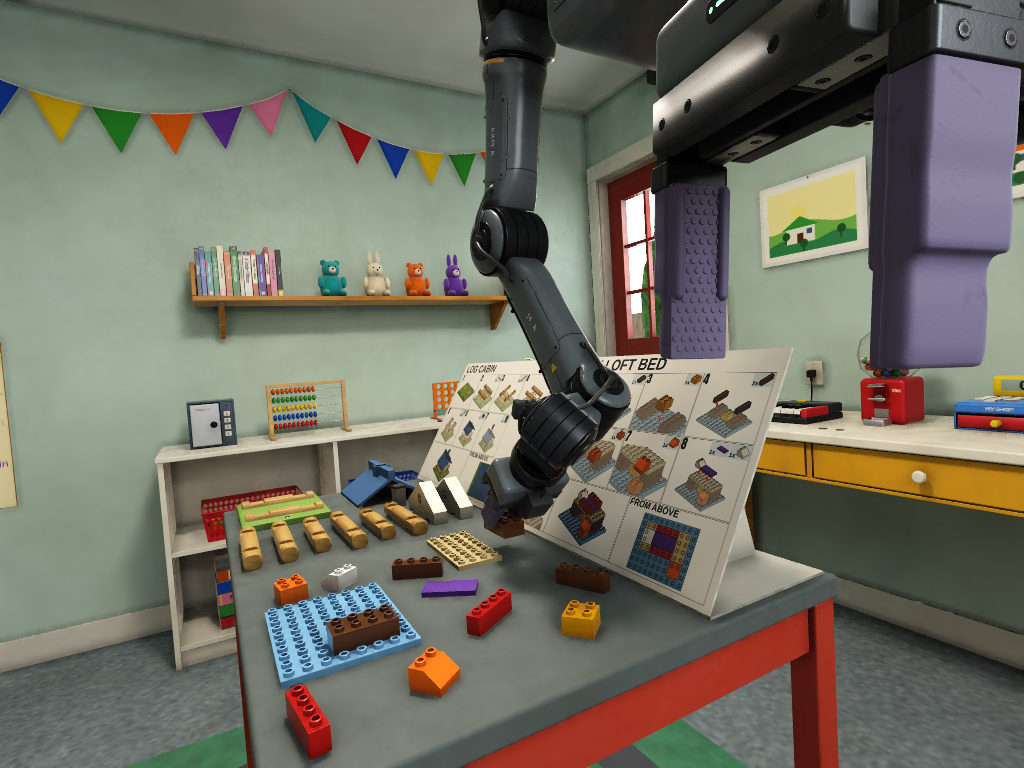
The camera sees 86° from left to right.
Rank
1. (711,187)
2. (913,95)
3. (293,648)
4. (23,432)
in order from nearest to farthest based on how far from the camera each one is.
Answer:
(913,95), (711,187), (293,648), (23,432)

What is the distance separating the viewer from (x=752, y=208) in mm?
2326

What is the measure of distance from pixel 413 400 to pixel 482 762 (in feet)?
7.875

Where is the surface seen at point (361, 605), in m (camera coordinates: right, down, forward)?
(-0.169, 0.249, 0.615)

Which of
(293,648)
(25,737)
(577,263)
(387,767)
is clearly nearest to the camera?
(387,767)

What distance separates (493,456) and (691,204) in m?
0.840

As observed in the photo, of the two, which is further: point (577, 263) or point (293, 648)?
point (577, 263)

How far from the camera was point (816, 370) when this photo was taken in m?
2.117

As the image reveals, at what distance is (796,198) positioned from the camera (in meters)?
2.141

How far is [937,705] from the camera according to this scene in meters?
1.515

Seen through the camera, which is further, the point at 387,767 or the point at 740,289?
the point at 740,289

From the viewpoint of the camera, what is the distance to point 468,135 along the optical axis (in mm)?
2899

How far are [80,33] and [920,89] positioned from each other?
9.612ft

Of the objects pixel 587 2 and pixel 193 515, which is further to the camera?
pixel 193 515

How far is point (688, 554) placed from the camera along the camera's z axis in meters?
0.594

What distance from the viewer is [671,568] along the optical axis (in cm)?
60.3

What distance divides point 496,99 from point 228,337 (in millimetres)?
2013

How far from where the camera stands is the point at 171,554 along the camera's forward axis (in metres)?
1.930

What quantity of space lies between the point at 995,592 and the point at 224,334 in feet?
9.544

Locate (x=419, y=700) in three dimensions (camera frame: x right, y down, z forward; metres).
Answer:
(-0.075, 0.257, 0.445)

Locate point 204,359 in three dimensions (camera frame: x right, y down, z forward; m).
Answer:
(-1.301, -0.104, 2.315)

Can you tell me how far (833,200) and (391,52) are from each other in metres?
1.974

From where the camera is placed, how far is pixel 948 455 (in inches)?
50.96
